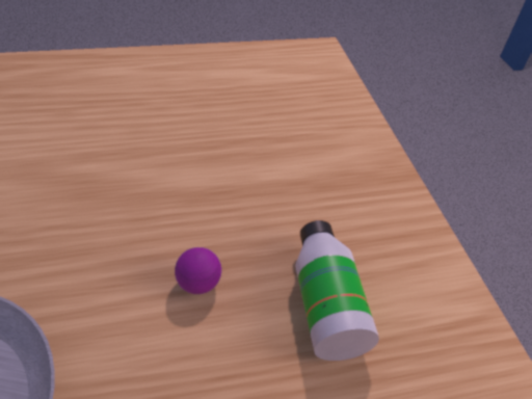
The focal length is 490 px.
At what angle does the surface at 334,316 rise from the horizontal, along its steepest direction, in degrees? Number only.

26

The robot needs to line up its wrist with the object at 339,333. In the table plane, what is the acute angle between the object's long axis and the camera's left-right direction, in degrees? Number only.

82

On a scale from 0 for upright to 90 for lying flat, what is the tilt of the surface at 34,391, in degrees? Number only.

55

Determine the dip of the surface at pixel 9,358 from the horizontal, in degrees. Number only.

0

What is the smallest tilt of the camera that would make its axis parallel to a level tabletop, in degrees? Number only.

46

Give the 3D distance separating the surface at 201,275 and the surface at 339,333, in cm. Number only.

11.9

